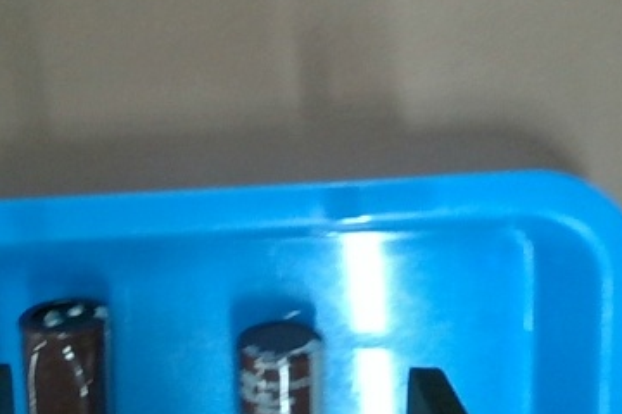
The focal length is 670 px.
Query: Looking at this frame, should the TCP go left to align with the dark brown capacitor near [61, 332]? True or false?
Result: True
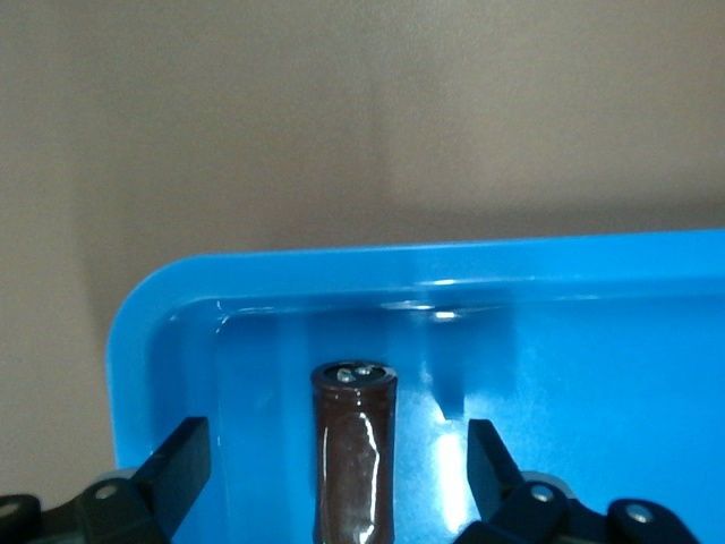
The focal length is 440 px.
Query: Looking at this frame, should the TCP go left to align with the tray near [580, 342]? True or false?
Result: False
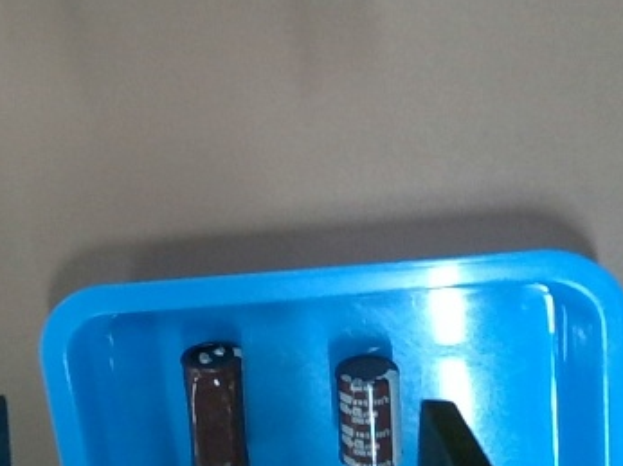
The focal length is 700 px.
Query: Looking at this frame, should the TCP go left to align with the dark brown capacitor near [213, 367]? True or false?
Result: True
